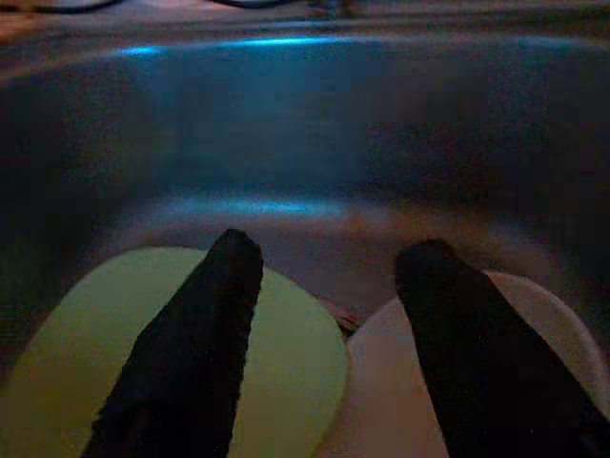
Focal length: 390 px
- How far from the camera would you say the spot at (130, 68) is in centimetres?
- Looks like 27.6 centimetres.
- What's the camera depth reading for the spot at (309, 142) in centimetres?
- About 30.0 centimetres from the camera.
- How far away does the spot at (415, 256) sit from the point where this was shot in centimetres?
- About 9.4 centimetres.
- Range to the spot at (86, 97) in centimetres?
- The camera is 27.8 centimetres from the spot at (86, 97).
